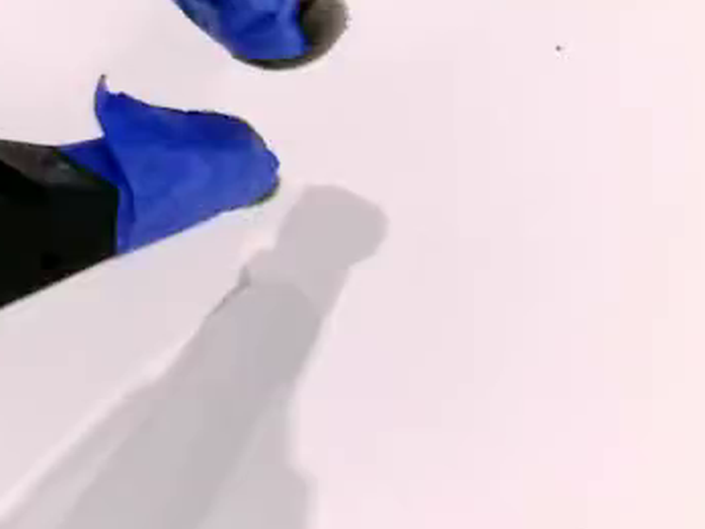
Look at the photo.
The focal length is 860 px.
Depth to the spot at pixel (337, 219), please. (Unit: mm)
Around 162 millimeters.
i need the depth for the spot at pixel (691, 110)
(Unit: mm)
I'd say 146 millimeters.
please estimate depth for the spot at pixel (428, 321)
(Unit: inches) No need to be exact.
It's roughly 6 inches from the lens.
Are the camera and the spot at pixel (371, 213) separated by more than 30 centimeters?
No
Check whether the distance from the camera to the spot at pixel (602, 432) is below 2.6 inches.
No
